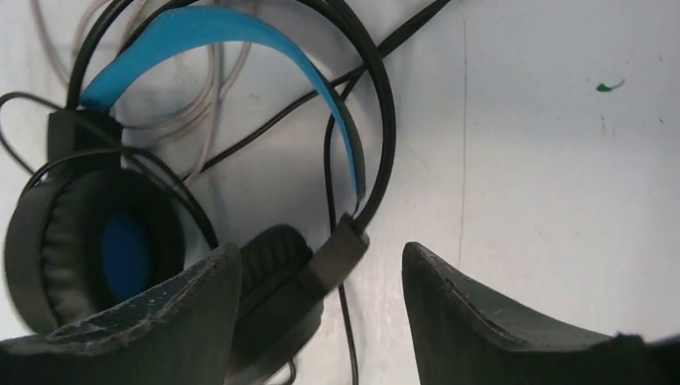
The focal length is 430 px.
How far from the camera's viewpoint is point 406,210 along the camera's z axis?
24.7 centimetres

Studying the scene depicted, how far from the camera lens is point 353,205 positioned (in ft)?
0.829

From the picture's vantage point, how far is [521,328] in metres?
0.076

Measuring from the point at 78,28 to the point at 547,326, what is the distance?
31.0 centimetres

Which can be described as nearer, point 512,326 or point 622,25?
point 512,326

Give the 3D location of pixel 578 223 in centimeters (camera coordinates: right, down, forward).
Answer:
(12.6, 1.7, 23.1)

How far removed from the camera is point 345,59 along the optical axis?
0.241m

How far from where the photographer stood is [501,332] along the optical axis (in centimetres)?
7.3

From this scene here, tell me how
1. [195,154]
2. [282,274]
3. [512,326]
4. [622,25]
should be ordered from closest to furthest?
1. [512,326]
2. [282,274]
3. [622,25]
4. [195,154]

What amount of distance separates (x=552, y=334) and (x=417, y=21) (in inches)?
7.66

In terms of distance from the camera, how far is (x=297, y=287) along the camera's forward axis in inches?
7.56

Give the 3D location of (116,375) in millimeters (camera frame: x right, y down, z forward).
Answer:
(-32, 26, 59)

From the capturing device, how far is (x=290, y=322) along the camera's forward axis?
18.7cm

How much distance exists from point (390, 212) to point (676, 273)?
0.492 feet

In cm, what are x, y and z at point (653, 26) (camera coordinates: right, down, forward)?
(15.0, -8.0, 21.1)

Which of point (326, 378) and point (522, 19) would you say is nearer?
point (522, 19)

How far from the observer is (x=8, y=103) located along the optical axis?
0.290 meters

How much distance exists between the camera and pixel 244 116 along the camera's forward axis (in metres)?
0.257

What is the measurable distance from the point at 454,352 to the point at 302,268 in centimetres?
11.6

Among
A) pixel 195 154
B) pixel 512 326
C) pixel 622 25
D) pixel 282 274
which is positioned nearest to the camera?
pixel 512 326

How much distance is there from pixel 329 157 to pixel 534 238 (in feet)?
0.401

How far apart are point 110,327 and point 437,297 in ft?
0.231

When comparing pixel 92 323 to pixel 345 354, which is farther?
pixel 345 354
